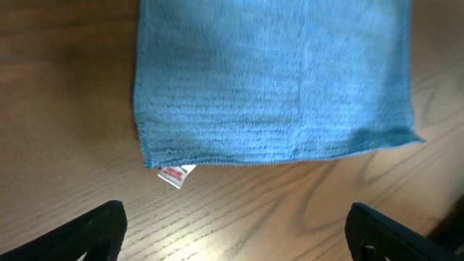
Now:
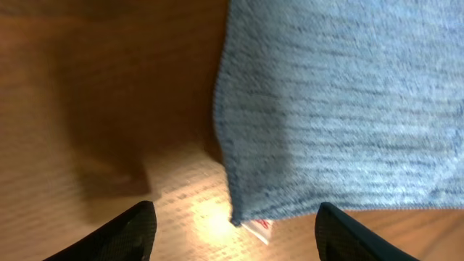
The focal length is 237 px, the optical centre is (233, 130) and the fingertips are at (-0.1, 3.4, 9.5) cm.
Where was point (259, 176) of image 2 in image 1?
[165, 142]
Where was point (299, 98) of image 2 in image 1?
[187, 96]
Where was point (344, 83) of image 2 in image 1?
[214, 85]
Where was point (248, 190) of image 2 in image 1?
[155, 149]
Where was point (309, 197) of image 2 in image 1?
[202, 155]
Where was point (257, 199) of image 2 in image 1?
[162, 154]
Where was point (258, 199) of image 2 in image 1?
[163, 154]
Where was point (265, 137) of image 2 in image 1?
[169, 120]
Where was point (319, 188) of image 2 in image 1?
[211, 151]
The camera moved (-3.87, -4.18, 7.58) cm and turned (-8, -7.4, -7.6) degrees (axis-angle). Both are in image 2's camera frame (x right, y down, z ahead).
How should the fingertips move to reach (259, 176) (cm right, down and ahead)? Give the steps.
In image 1: (165, 142)
Lens distortion: small
With the camera's turn undone = (165, 142) rotated by (8, 7.4, 7.6) degrees = (198, 102)
Disparity in y = 102 - 176 = -74 px
Pixels from centre = 102 - 130 = -28 px
Depth = (focal length × move down - pixels from centre × move ahead) / disparity = (237 × (-4.18) - (-28) × 7.58) / (-74) = (-990.66 - (-212.24)) / (-74) = -778.42 / (-74) = 10.5 cm
Right of the camera = (x - centre x) × depth / focal length = (259 - 233) × 10.5 / 237 = 1.2 cm
Down from the camera = (y - centre y) × depth / focal length = (176 - 130) × 10.5 / 237 = 2.0 cm
Offset = (right, down, depth) - fingertips = (1.2, 2.0, 10.5) - (-0.1, 3.4, 9.5) = (1.3, -1.4, 1.0) cm
Between the fingers? maybe
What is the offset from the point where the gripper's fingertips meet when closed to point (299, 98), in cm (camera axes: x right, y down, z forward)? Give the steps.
In image 1: (187, 96)
Lens distortion: small
With the camera's turn undone = (187, 96) rotated by (8, 7.4, 7.6) degrees = (224, 58)
Disparity in x = 224 - 299 = -75 px
Pixels from centre = 224 - 233 = -9 px
Depth = (focal length × move right - pixels from centre × move ahead) / disparity = (237 × (-3.87) - (-9) × 7.58) / (-75) = (-917.19 - (-68.22)) / (-75) = -848.97 / (-75) = 11.3 cm
Right of the camera = (x - centre x) × depth / focal length = (299 - 233) × 11.3 / 237 = 3.1 cm
Down from the camera = (y - centre y) × depth / focal length = (98 - 130) × 11.3 / 237 = -1.5 cm
Offset = (right, down, depth) - fingertips = (3.1, -1.5, 11.3) - (-0.1, 3.4, 9.5) = (3.2, -4.9, 1.8) cm
Between the fingers? no
